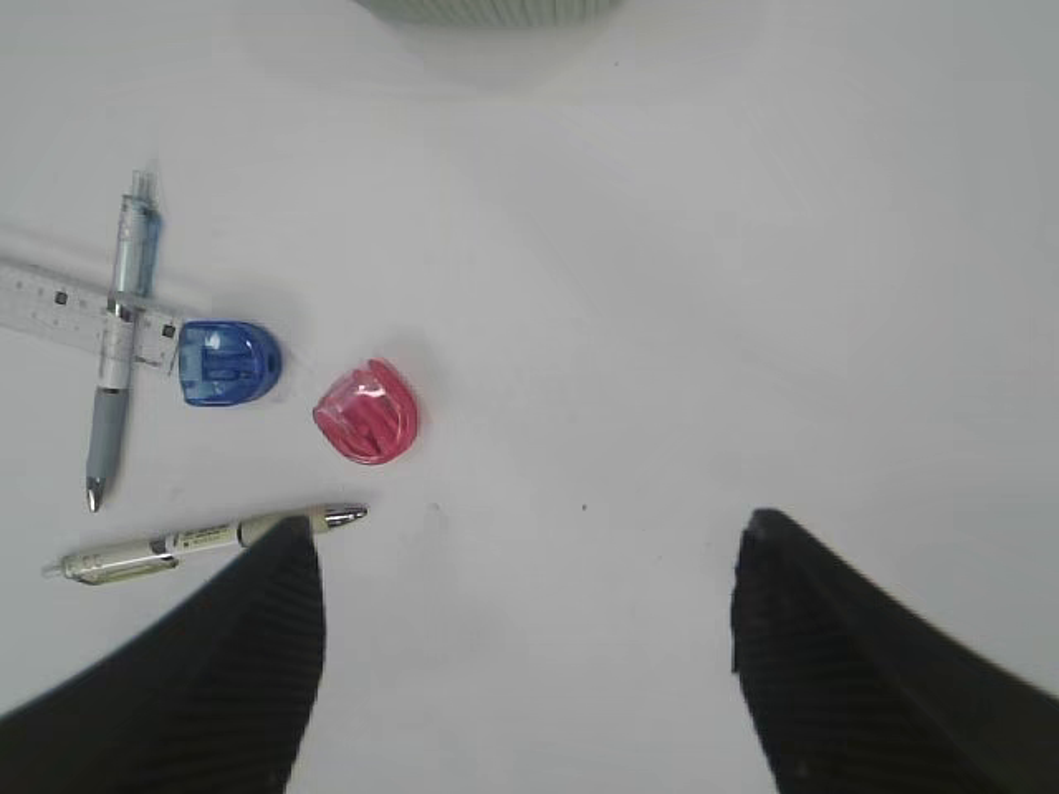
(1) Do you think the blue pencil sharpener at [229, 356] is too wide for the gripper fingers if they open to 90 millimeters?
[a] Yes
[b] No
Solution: b
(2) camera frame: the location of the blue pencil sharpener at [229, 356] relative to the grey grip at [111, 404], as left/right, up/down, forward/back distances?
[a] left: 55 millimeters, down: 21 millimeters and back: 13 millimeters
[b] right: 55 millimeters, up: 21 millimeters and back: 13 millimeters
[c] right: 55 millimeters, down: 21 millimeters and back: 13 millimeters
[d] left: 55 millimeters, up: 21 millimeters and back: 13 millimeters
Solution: b
